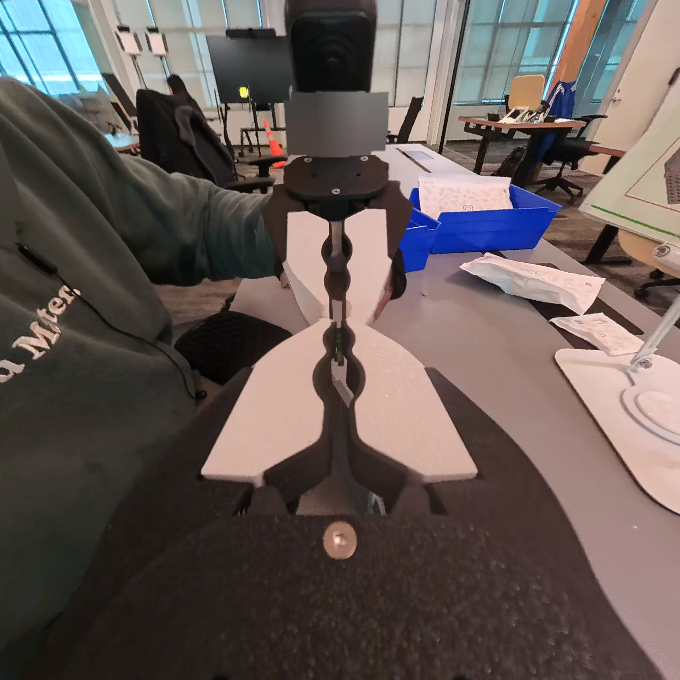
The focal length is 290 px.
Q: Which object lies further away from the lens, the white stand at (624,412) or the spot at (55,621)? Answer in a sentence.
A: The white stand at (624,412) is farther.
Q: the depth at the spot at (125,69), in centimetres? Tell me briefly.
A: Roughly 477.5 centimeters.
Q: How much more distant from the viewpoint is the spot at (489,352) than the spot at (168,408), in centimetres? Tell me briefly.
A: Approximately 15.0 centimeters.
